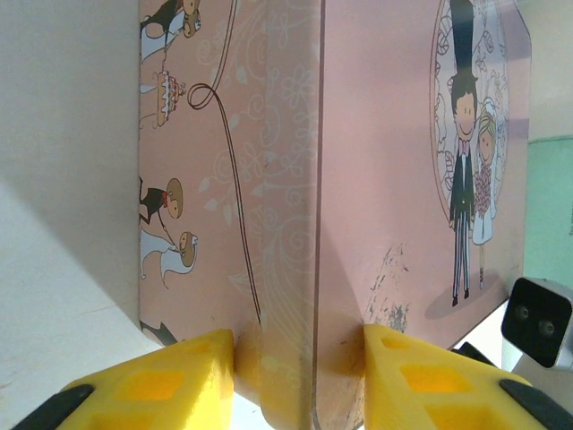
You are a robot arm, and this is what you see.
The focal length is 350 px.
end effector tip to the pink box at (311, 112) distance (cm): 6
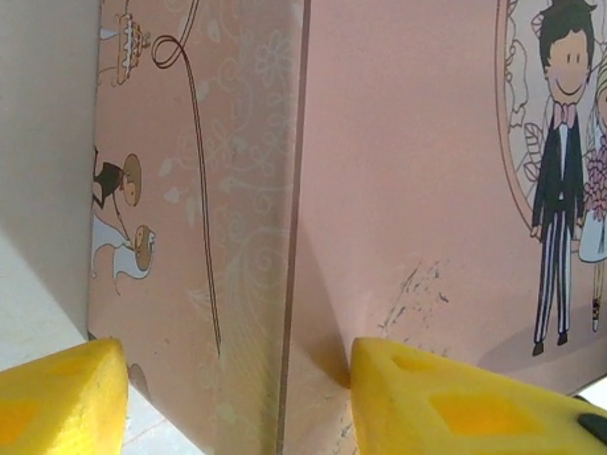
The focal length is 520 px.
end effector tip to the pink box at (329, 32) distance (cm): 6
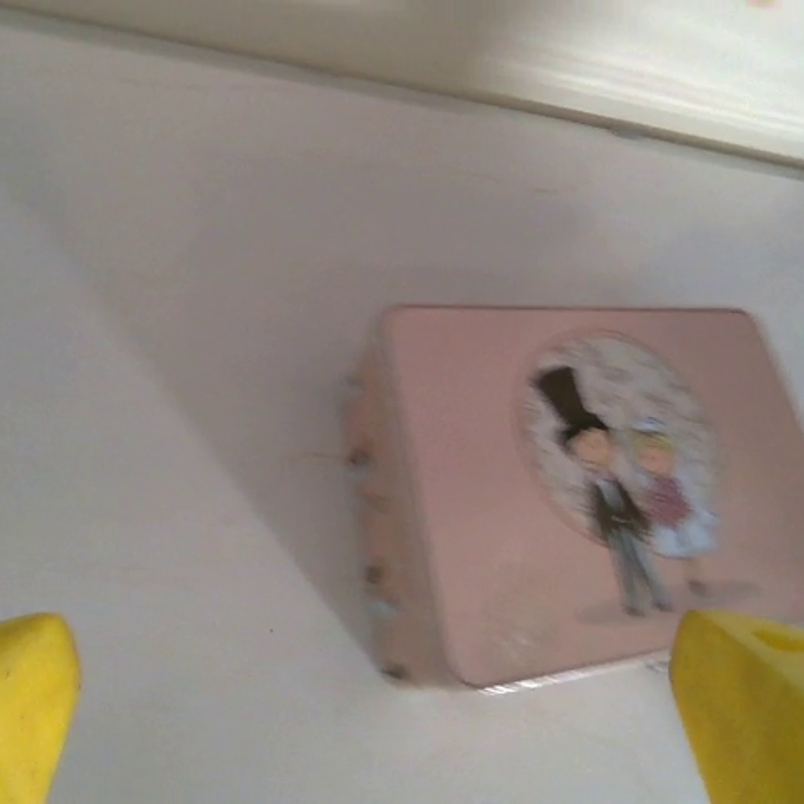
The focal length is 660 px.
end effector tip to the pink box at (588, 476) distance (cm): 24
